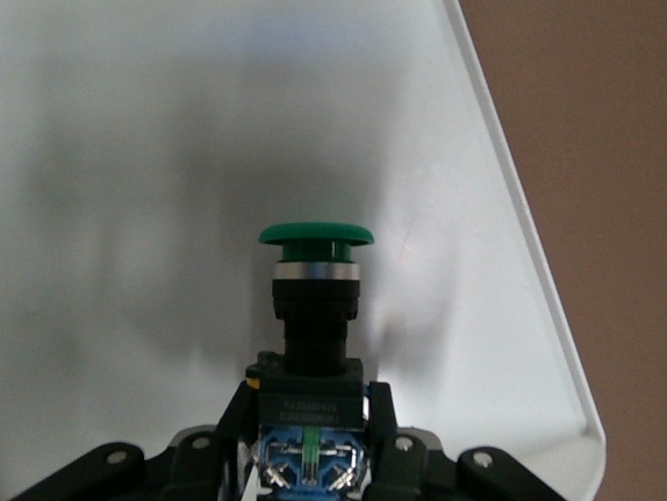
(1) Please tell me the depth of the point at 196,336 as seen from the camera. Report lengths in millimeters.
Solution: 200mm
(2) Please identify which of the point at 515,420 and the round green cap is nearest the camera.
Solution: the round green cap
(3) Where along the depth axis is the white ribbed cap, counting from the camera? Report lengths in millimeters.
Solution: I'd need a view that shows the white ribbed cap, and this one doesn't.
(4) Which is the far one, the point at 644,235 or the point at 503,493?
Solution: the point at 644,235
